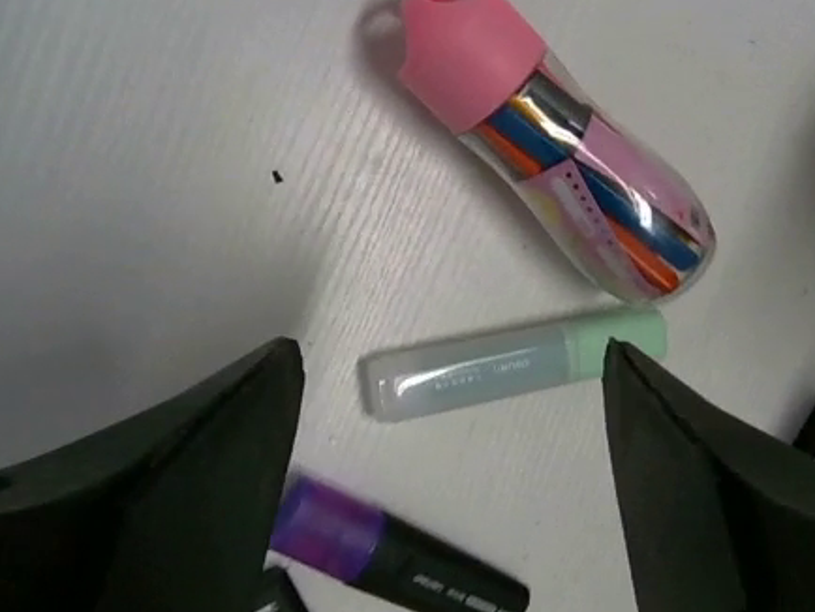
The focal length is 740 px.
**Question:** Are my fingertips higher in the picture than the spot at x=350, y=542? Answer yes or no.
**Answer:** yes

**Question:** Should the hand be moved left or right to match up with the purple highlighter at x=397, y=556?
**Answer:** left

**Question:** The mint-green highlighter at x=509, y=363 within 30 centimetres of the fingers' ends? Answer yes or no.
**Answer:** yes

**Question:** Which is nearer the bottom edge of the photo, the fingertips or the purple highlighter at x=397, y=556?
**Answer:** the purple highlighter at x=397, y=556

